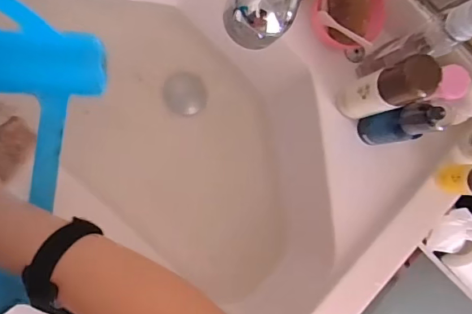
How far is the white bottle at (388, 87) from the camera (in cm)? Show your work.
Edges: (338, 110), (441, 67)
True size ≈ 11.7 cm
Apparent size = √((441 − 338)² + (110 − 67)²) = 112 px
Focal length ≈ 450 px
Depth = focal length × true size ÷ apparent size = 450 × 11.7 ÷ 112 = 47.0 cm
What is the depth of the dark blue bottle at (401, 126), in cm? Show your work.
Edges: (358, 136), (446, 112)
True size ≈ 10.1 cm
Apparent size = √((446 − 358)² + (136 − 112)²) = 91 px
Depth = focal length × true size ÷ apparent size = 450 × 10.1 ÷ 91 = 49.9 cm
